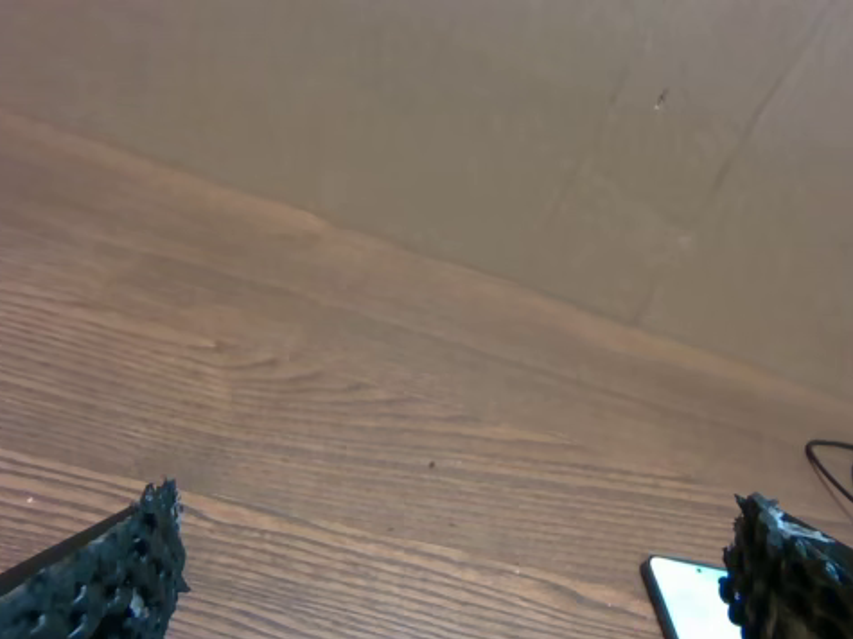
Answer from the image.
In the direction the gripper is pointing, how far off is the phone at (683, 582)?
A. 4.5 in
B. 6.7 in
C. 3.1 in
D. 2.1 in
B
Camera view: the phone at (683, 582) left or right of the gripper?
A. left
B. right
B
